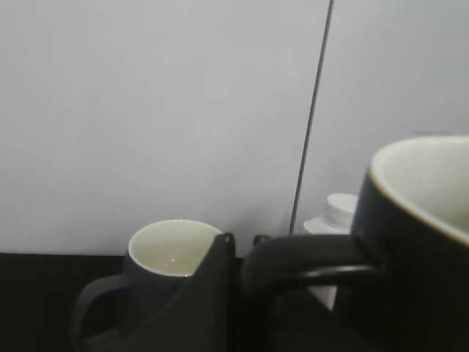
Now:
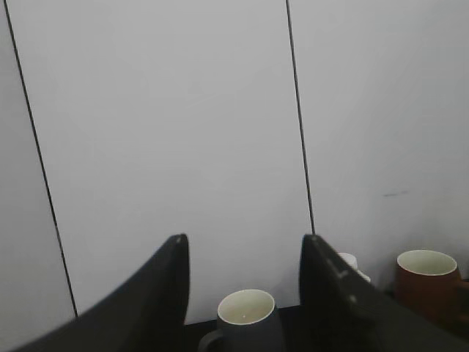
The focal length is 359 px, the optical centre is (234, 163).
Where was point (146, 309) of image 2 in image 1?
on the gripper
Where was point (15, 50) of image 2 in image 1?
out of view
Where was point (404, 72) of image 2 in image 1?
out of view
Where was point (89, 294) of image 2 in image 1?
out of view
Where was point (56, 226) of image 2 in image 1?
out of view
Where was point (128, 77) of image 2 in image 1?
out of view
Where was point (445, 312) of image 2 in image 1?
out of view
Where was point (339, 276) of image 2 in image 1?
on the gripper
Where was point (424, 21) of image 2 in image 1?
out of view
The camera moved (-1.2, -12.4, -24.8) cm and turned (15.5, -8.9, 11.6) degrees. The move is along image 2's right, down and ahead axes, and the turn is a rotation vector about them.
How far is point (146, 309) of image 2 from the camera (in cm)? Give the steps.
Same point in image 1: it moves with the camera, so can't triangulate
Estimated depth ≈ 7.4 cm
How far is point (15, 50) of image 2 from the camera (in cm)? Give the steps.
Same point in image 1: out of view, so can't triangulate
Estimated depth ≈ 46.6 cm
